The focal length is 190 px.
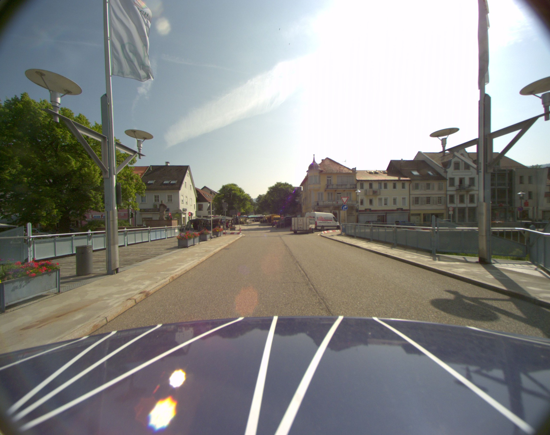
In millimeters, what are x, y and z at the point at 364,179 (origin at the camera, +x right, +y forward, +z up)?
(17121, 37232, 7731)

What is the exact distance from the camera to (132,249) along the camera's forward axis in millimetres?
10694

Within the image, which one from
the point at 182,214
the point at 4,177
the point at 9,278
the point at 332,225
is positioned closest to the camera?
the point at 9,278

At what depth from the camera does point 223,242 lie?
13659mm

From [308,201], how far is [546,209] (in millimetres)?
55259

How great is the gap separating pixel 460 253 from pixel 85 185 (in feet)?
83.1

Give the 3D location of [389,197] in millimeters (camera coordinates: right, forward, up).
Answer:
(22215, 37957, 4396)

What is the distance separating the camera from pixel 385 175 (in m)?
39.5

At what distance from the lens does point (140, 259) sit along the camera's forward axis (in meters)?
8.11

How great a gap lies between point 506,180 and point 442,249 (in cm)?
5398

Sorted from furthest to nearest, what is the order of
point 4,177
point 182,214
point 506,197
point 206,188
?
point 206,188, point 506,197, point 182,214, point 4,177

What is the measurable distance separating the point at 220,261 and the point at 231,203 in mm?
33094

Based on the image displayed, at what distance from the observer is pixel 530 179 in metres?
40.6

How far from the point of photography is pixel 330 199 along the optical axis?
1455 inches

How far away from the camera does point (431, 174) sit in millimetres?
39710

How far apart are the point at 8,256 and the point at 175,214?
99.0 feet

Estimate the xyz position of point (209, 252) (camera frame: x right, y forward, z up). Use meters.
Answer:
(-3.30, 9.53, -1.64)

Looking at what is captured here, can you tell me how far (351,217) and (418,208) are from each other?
1394 cm

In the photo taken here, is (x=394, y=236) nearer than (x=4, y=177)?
Yes

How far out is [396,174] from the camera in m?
41.0

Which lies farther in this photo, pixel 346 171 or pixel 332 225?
pixel 346 171

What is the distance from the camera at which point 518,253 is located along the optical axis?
5.91 meters
